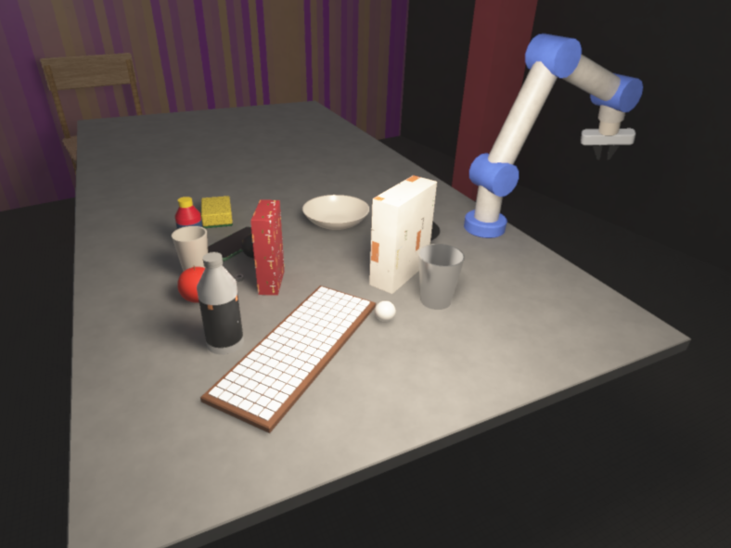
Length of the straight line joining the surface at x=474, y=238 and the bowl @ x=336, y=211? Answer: I get 377 millimeters.
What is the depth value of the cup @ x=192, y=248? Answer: About 1005 millimeters.
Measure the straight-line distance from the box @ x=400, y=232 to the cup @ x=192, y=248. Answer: My estimate is 420 millimeters.
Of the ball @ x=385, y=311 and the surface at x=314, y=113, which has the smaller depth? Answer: The ball @ x=385, y=311, I think.
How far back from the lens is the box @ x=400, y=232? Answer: Close to 978 millimeters.
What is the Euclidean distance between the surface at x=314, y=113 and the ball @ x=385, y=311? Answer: Roughly 1555 millimeters in a straight line.
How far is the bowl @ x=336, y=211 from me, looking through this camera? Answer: I'd say 1357 millimeters.
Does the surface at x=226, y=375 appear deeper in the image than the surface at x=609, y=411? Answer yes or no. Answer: no
